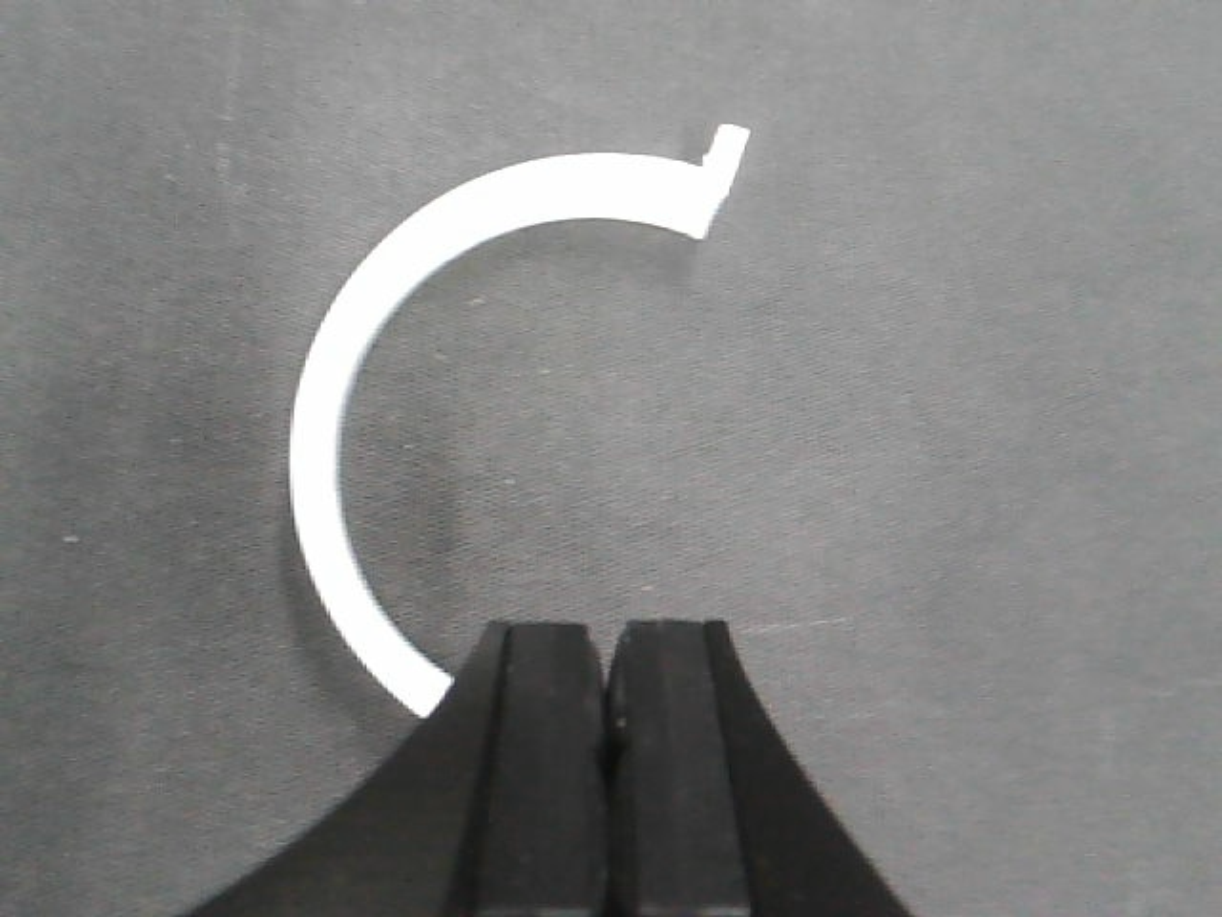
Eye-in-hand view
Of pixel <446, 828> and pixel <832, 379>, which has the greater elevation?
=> Pixel <446, 828> is higher.
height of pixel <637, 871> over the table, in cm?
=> It's 19 cm up.
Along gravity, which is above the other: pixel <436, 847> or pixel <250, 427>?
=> It's pixel <436, 847>.
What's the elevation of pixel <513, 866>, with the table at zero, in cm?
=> It's 19 cm up.
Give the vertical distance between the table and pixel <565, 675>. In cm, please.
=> Its height is 16 cm.
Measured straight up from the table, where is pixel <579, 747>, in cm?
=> It's 17 cm up.
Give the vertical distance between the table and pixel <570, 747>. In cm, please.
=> It's 17 cm up.
